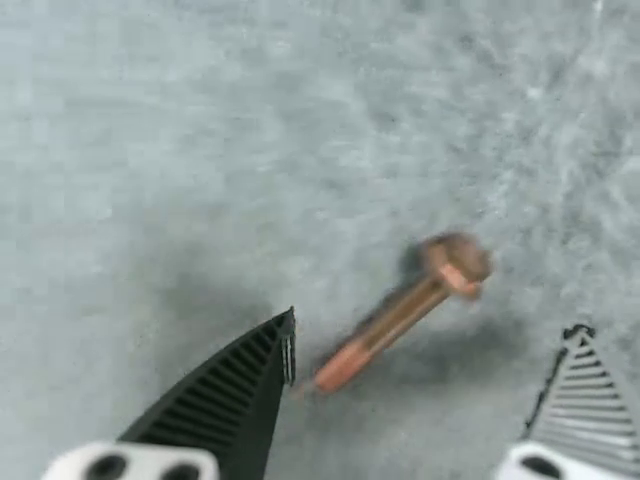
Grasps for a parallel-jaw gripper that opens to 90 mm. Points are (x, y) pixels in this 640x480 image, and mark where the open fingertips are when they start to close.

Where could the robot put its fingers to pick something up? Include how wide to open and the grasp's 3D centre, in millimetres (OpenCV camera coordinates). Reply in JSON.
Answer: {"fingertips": [[354, 288], [432, 355]], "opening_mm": 32, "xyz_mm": [23, 26, 146]}

